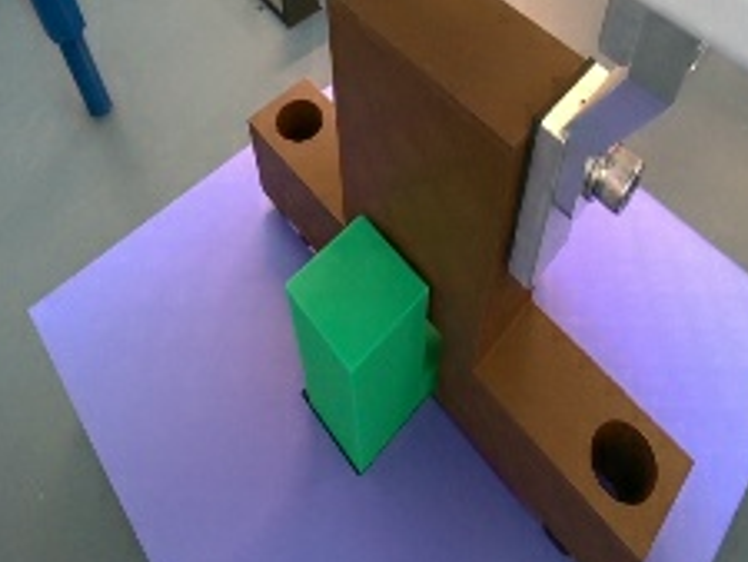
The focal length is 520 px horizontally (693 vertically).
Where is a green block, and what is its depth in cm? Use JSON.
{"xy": [360, 320], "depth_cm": 14.7}
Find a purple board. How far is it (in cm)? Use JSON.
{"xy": [181, 407], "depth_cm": 19.2}
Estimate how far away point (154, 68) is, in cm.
36.6
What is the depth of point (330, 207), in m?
0.197
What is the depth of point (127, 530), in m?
0.223
